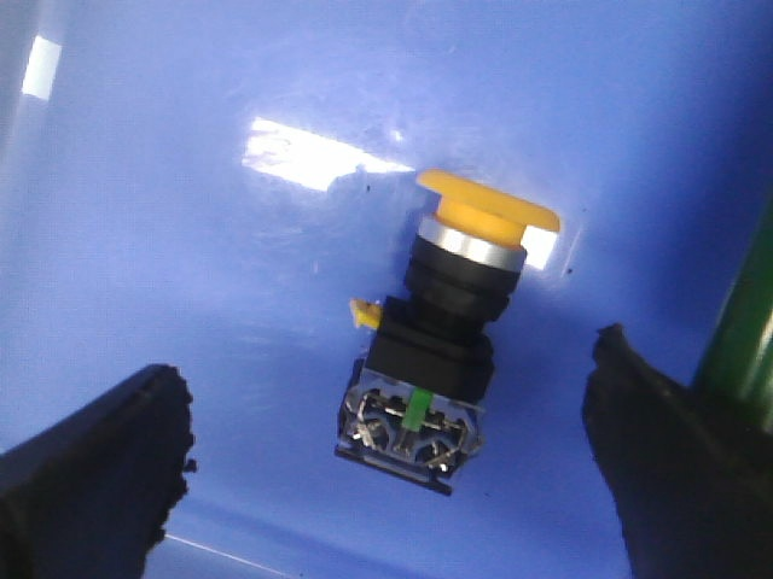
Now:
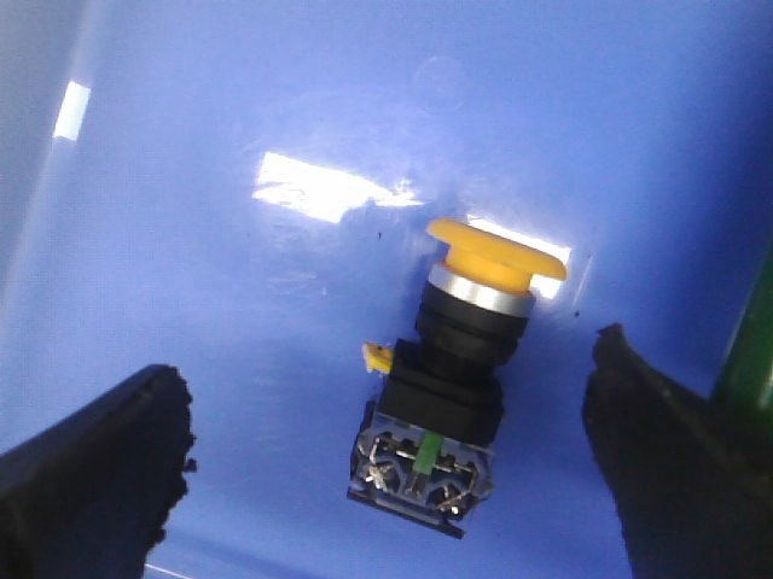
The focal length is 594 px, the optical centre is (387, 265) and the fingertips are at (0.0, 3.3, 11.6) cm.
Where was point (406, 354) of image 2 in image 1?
[395, 310]
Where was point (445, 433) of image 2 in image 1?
[434, 390]
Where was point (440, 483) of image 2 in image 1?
[428, 440]
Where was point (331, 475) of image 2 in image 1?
[319, 434]
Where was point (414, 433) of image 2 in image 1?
[403, 390]
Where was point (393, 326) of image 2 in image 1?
[382, 283]
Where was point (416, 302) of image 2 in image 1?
[405, 257]
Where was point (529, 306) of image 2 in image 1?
[521, 260]
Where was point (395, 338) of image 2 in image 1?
[384, 295]
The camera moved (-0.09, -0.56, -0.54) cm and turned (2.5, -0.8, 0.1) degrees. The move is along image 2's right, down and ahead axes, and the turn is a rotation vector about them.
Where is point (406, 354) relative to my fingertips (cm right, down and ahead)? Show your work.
Match in image 1: (395, 310)
Lens distortion: small
With the camera's turn undone = (395, 310) rotated by (-2.5, 0.8, -0.1) degrees = (403, 336)
Shift in y = 336 - 354 = -18 px
Pixels from centre = 336 - 265 = 71 px
Depth = (focal length * move down - pixels from centre * move ahead) / shift = (594 * (-0.56) - 71 * (-0.54)) / (-18) = (-332.64 - (-38.34)) / (-18) = -294.3 / (-18) = 16.4 cm
Right of the camera = (x - centre x) * depth / focal length = (406 - 387) * 16.4 / 594 = 0.5 cm
Down from the camera = (y - centre y) * depth / focal length = (354 - 265) * 16.4 / 594 = 2.5 cm
From the fingertips = (right, down, depth) - fingertips = (0.5, 2.5, 16.4) - (0.0, 3.3, 11.6) = (0.5, -0.8, 4.8) cm
If I closed now, would that point be between the fingertips? no
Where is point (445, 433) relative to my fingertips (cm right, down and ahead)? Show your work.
Match in image 1: (434, 390)
Lens distortion: small
With the camera's turn undone = (434, 390) rotated by (-2.5, 0.8, -0.1) degrees = (443, 417)
Shift in y = 417 - 433 = -16 px
Pixels from centre = 417 - 265 = 152 px
Depth = (focal length * move down - pixels from centre * move ahead) / shift = (594 * (-0.56) - 152 * (-0.54)) / (-16) = (-332.64 - (-82.08)) / (-16) = -250.56 / (-16) = 15.7 cm
Right of the camera = (x - centre x) * depth / focal length = (445 - 387) * 15.7 / 594 = 1.5 cm
Down from the camera = (y - centre y) * depth / focal length = (433 - 265) * 15.7 / 594 = 4.4 cm
From the fingertips = (right, down, depth) - fingertips = (1.5, 4.4, 15.7) - (0.0, 3.3, 11.6) = (1.5, 1.1, 4.1) cm
If I closed now, would that point be between the fingertips? no
